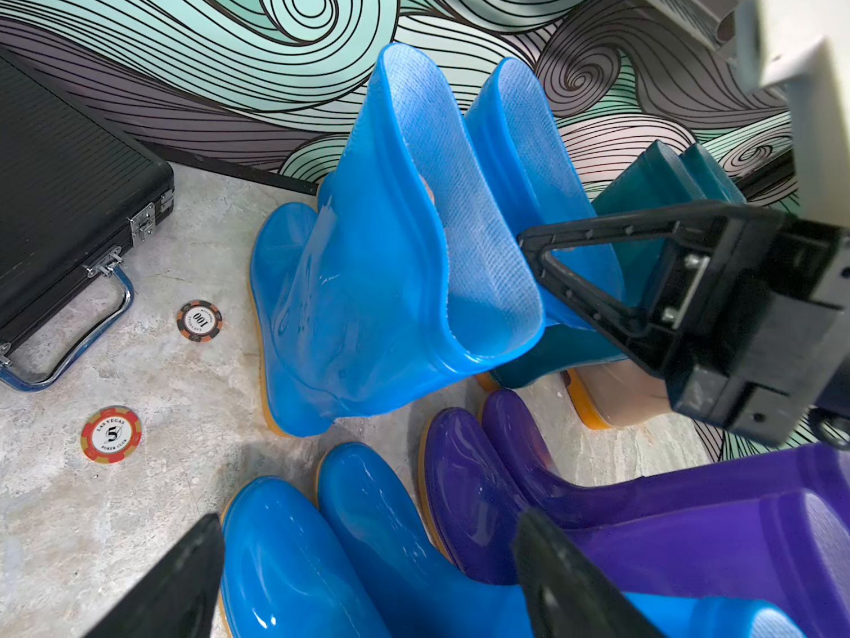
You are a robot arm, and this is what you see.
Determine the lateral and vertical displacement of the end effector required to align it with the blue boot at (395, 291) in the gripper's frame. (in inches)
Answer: right: 0.4 inches, up: 0.6 inches
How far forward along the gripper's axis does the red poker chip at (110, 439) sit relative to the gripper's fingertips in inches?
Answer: 6.2 inches
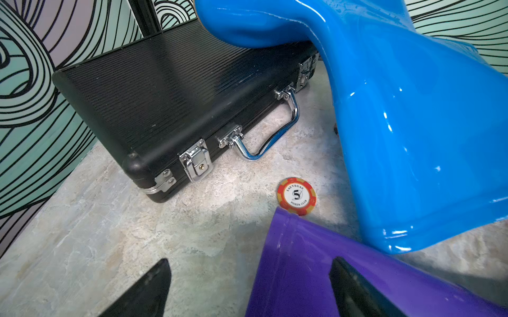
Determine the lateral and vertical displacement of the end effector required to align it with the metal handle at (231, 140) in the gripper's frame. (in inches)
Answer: left: 0.8 inches, up: 0.8 inches
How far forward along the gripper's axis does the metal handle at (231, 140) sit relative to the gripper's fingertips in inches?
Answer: 4.7 inches
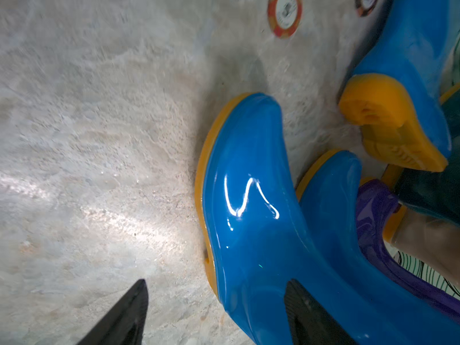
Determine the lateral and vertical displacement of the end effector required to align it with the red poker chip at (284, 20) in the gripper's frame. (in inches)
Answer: right: 2.5 inches, up: 5.0 inches
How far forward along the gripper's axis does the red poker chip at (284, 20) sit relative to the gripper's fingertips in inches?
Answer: 6.4 inches
